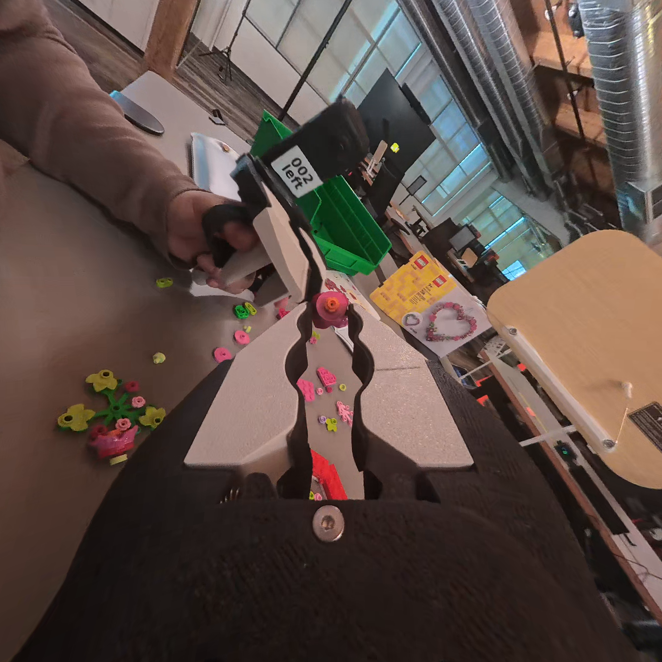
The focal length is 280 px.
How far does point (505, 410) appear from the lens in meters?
1.62

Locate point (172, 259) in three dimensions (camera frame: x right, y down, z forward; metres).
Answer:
(-0.150, -0.068, 0.264)

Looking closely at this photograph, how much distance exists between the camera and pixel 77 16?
2.29 metres

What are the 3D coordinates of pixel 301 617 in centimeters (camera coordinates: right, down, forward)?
(-0.4, 4.1, 4.0)

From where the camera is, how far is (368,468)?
76mm

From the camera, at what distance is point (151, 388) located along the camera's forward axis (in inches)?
7.67

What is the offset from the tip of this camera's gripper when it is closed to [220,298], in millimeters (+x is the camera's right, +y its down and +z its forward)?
(-117, -21, 141)

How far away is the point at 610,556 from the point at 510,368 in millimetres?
1039

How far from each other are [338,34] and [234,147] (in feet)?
20.00

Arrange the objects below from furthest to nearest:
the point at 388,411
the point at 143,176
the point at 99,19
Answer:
the point at 99,19, the point at 143,176, the point at 388,411

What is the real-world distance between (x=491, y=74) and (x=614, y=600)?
6.51 meters

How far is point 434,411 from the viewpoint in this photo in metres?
0.08

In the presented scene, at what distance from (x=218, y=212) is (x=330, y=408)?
216mm

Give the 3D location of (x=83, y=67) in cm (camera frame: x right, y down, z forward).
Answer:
(-22.2, -23.7, 25.0)

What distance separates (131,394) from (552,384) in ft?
1.71

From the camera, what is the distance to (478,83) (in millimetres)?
4833

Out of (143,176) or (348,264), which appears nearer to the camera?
(143,176)

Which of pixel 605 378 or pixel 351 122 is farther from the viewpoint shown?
pixel 605 378

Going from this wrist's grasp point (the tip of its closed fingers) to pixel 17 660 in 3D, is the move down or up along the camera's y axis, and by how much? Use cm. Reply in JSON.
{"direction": "down", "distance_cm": 6.1}

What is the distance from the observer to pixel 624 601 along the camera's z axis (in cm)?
120.0

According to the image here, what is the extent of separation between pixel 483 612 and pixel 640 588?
170.2 centimetres

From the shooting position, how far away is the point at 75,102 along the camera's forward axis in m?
0.23

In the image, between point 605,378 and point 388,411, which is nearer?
point 388,411

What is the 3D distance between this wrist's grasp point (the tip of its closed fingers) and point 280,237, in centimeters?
5.1

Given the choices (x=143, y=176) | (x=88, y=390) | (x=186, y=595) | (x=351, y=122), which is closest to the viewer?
(x=186, y=595)

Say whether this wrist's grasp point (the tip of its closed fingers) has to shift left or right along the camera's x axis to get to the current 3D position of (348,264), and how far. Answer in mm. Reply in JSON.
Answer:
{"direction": "right", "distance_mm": 34}

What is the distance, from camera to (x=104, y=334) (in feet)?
0.64
